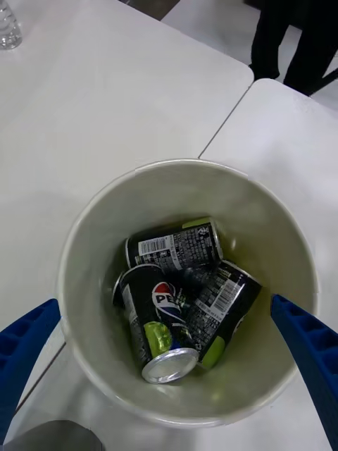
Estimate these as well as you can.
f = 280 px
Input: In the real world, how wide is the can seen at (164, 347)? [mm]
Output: 48mm.
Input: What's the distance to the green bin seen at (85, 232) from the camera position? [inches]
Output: 9.3in.
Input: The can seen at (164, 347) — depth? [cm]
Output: 22.6cm.
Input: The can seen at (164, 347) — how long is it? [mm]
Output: 111mm.
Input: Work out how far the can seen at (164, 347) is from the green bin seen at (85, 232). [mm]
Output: 116mm.
